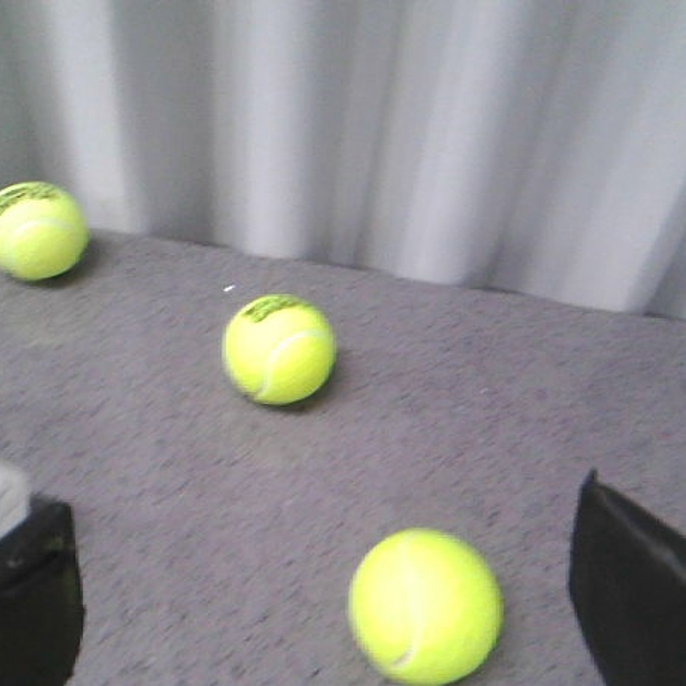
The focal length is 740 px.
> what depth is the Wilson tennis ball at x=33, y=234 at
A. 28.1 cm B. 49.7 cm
B. 49.7 cm
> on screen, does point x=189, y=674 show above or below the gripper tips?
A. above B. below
B. below
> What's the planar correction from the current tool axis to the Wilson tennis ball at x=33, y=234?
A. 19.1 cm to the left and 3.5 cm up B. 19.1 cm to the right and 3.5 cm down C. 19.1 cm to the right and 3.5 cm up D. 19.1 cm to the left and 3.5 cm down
D. 19.1 cm to the left and 3.5 cm down
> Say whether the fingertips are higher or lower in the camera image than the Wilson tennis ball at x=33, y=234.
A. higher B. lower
B. lower
